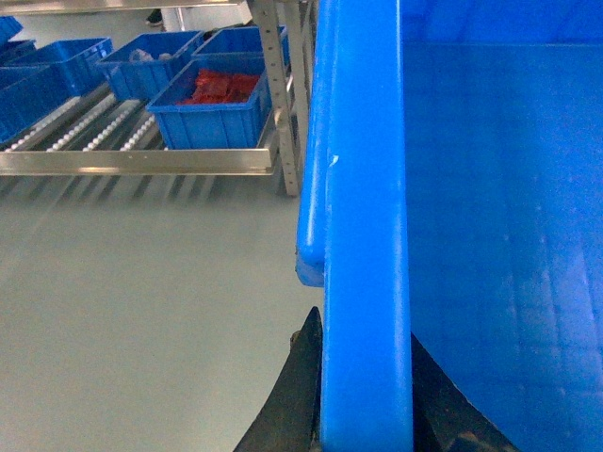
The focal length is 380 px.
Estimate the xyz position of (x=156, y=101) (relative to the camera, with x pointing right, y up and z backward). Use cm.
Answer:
(-51.4, 44.7, -126.7)

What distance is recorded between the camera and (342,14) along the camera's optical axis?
0.280ft

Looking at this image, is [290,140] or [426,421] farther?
[290,140]

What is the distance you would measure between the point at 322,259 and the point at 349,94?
0.03 metres

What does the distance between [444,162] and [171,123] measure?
3.715 feet

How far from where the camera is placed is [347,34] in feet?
0.27

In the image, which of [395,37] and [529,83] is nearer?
[395,37]

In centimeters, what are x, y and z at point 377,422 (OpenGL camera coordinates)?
(1.1, -3.0, -6.0)

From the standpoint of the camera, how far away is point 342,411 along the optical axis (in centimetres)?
6.1

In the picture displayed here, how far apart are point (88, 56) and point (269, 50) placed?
3.613 feet

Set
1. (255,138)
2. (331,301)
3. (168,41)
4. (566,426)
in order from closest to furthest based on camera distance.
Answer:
(331,301), (566,426), (255,138), (168,41)

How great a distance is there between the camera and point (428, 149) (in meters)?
0.25

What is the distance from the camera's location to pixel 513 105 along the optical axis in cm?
25.7

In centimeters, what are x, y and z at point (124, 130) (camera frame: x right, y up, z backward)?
(-71.5, 40.2, -145.6)

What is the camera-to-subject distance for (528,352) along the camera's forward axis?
0.21m

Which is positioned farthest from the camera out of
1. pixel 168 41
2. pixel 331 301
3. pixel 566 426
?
pixel 168 41

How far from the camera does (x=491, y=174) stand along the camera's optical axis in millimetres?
243

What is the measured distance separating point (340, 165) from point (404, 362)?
0.04 m

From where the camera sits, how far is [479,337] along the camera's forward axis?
21.2 centimetres

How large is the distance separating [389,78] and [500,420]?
19.3 cm

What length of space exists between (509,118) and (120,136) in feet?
4.84

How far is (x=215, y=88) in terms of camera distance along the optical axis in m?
1.43

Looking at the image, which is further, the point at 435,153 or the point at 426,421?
the point at 435,153
